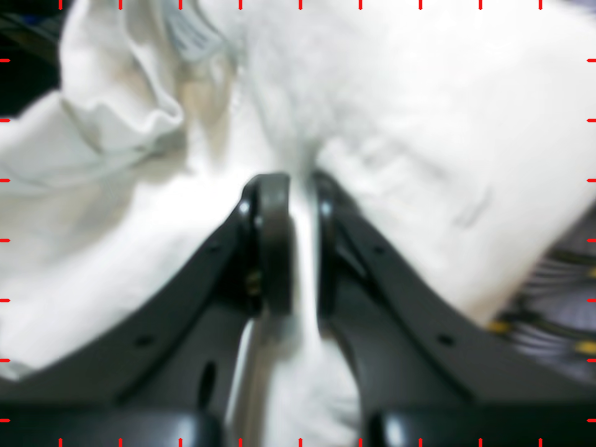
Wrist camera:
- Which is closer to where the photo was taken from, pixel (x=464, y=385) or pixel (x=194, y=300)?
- Going with pixel (x=464, y=385).
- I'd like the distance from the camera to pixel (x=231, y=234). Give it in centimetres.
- Maybe 9.1 centimeters.
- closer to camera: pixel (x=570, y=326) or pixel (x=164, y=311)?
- Pixel (x=164, y=311) is the nearer one.
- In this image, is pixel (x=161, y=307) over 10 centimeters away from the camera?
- no
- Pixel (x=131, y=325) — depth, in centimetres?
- It's 6.3 centimeters away.
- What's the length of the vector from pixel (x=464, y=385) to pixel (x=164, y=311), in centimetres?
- About 5.3 centimeters.
